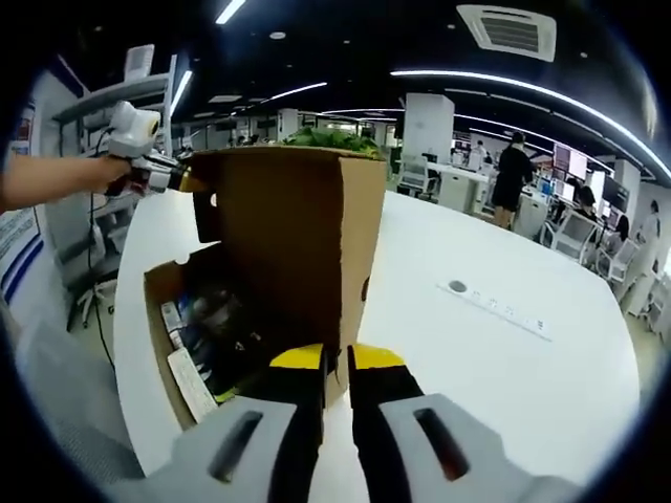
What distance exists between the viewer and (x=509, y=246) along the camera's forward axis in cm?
58.6

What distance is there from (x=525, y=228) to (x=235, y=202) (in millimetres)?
3009

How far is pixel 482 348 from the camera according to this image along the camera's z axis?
0.261m

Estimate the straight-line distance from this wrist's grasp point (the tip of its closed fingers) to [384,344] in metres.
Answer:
0.186

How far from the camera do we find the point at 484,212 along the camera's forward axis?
240.7cm

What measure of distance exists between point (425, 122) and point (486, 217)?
354.2 cm

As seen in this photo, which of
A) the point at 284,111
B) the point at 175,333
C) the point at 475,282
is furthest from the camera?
the point at 284,111

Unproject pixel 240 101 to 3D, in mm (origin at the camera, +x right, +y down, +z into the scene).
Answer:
(-2848, -4373, 5072)

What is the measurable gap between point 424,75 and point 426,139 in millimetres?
1726

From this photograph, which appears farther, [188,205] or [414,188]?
[414,188]

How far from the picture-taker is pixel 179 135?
15.664 ft

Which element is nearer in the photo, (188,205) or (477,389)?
(477,389)

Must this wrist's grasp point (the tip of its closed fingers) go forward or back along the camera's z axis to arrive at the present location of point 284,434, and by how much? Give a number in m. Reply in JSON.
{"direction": "back", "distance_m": 0.084}

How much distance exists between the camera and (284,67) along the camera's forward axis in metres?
3.499

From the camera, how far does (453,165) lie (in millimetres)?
4573

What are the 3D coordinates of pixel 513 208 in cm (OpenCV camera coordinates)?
(204.7, -45.9, 192.3)

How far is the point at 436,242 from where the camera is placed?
58.3cm

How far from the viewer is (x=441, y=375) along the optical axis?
0.231 m

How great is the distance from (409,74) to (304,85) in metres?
2.760

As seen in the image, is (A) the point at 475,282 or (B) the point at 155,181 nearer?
(B) the point at 155,181

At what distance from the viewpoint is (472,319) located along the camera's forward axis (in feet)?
1.046

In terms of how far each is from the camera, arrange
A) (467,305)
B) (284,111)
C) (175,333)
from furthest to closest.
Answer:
(284,111), (467,305), (175,333)

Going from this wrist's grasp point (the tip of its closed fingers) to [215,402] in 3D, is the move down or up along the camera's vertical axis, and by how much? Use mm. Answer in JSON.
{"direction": "down", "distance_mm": 80}

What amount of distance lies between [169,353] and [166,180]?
8.85 inches

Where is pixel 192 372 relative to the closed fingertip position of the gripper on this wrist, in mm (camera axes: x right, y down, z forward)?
(-152, 67, 29)

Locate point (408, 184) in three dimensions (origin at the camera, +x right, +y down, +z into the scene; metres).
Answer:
(1.108, -0.965, 3.177)

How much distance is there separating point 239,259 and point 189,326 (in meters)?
0.122
